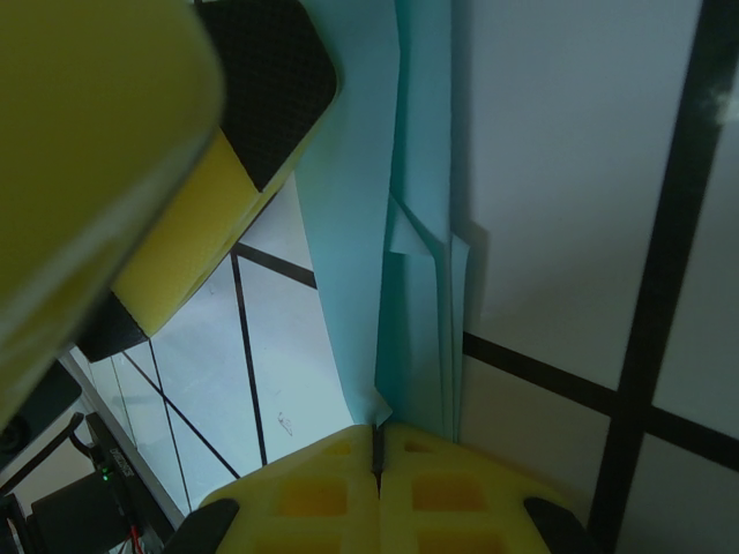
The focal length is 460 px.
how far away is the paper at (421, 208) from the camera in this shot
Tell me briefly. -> 6.8cm.
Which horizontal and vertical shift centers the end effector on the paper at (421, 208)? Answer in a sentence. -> Translate 0.6cm right and 5.2cm up.
